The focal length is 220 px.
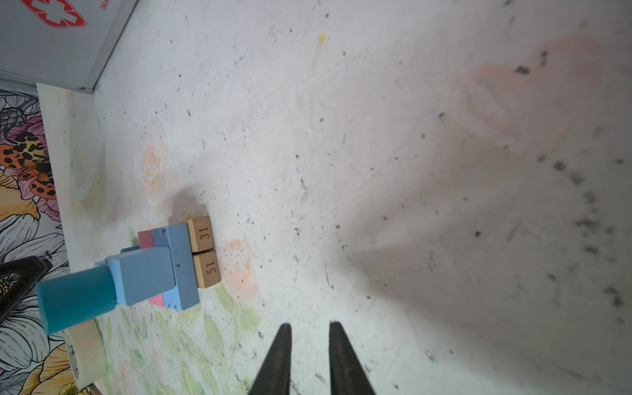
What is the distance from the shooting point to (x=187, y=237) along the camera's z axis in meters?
0.172

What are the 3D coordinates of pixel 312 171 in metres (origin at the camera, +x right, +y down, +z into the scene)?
(0.001, -0.019, 0.122)

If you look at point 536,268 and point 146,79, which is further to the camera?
point 146,79

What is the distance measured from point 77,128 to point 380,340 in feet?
1.730

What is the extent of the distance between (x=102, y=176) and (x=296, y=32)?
1.178ft

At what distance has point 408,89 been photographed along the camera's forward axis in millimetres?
91

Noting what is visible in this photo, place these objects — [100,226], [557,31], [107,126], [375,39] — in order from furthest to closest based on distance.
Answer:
[100,226]
[107,126]
[375,39]
[557,31]

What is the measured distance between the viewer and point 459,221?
87mm

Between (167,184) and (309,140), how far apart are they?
0.548 feet

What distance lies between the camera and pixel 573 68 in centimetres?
6.7

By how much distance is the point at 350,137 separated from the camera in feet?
0.353

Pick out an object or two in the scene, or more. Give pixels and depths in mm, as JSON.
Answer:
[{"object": "silver metal case", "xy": [58, 38], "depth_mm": 223}, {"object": "upright teal cylinder", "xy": [74, 301], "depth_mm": 132}]

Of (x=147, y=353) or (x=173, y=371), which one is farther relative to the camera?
(x=147, y=353)

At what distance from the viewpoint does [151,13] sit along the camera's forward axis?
197 mm

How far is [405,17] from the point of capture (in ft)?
0.292

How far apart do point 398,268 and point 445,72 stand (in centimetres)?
7.7

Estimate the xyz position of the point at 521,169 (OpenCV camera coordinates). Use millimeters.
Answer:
(72, -13, 75)

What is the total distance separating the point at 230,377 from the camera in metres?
0.191
